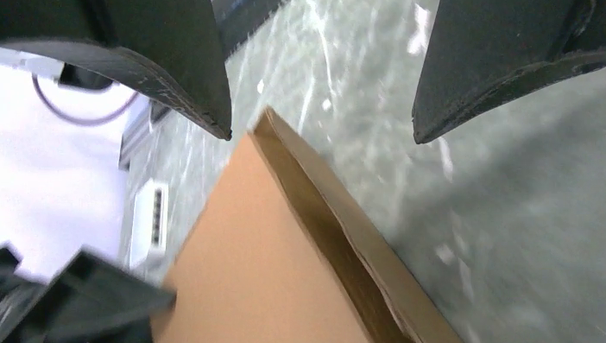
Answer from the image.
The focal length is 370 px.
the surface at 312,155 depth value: 258 millimeters.
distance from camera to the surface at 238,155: 233 millimeters.
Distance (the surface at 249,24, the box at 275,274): 317 millimeters.
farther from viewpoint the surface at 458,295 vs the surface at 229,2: The surface at 229,2.
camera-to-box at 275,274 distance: 177 millimeters.
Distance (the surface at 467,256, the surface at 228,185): 142 millimeters.
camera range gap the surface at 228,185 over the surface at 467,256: 60 millimeters.
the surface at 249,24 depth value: 410 millimeters.
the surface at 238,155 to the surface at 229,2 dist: 307 millimeters.
